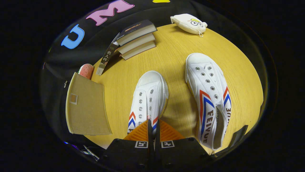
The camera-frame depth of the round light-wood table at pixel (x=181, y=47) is 24.6cm.
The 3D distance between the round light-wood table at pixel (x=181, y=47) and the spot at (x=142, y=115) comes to 28.9cm.
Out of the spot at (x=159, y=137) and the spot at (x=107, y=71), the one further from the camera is the spot at (x=107, y=71).
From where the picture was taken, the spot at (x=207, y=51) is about 19.9cm away.
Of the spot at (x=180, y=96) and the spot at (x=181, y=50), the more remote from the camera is the spot at (x=181, y=50).
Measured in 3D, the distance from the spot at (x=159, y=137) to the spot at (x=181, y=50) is 29.7cm.
